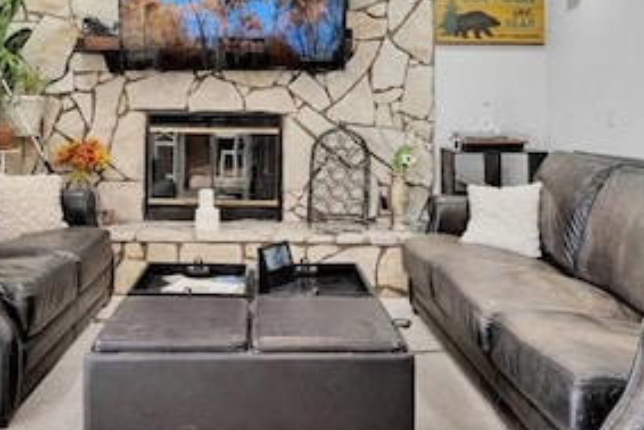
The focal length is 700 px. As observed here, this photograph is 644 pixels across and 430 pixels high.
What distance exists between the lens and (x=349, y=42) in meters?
5.14

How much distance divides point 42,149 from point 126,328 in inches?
121

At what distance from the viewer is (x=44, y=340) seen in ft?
10.7

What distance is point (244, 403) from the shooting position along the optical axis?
2.53 metres

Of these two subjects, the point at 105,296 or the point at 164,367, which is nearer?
the point at 164,367

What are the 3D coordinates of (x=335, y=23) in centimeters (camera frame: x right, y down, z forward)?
(9, -139, 496)

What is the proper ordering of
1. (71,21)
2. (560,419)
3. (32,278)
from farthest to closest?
(71,21)
(32,278)
(560,419)

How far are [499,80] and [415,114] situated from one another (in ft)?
2.30

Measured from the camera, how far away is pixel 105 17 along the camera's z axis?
5044 mm

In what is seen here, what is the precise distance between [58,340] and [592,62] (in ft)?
12.1

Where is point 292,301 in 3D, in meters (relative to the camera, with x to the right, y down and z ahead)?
(-0.13, 0.34, 2.97)

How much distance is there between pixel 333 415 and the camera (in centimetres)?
256

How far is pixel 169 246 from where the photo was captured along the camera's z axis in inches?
189

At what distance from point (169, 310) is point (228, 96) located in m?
2.76

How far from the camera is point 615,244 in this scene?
3370mm

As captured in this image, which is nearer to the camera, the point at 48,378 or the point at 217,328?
the point at 217,328

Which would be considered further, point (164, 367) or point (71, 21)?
point (71, 21)

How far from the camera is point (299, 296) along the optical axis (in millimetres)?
3071

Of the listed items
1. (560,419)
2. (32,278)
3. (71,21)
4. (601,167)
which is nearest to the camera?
(560,419)

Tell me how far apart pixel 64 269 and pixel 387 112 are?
2840 millimetres

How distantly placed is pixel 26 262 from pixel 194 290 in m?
0.82

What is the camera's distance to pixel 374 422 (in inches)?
101

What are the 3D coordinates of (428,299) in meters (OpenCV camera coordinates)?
(0.57, 0.44, 4.01)
